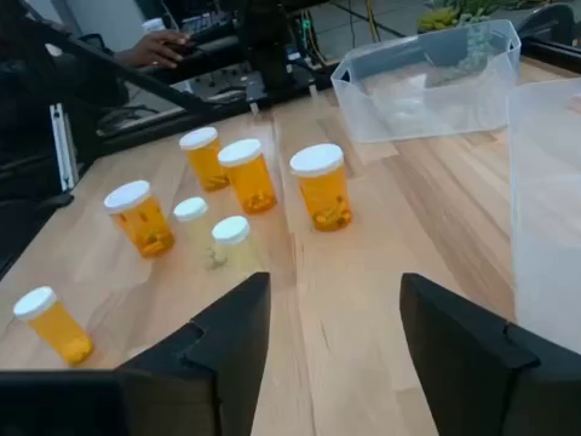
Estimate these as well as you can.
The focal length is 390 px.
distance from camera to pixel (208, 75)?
Somewhere near 108.3 centimeters.

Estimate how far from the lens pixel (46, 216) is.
The depth is 57.6 centimeters.

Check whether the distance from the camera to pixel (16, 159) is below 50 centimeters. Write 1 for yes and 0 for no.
0

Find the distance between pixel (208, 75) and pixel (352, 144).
It comes to 73.0 centimeters.

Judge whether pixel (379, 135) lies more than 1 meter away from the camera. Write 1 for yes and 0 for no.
0

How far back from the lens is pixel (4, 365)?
That's 33.1 centimeters.

